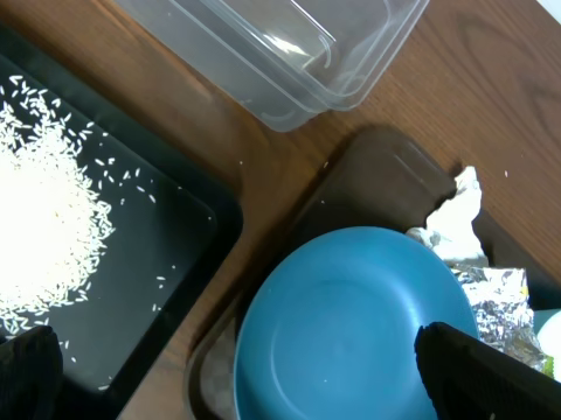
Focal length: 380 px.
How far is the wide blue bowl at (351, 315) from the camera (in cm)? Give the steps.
True size: about 18.7 cm
Edge pixels: (243, 323), (476, 323)
Apparent size = 476 - 243 = 233 px
Depth = focal length * true size / apparent size = 380 * 18.7 / 233 = 30.5 cm
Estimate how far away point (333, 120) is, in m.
0.340
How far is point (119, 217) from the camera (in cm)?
28.0
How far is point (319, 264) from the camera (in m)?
0.303
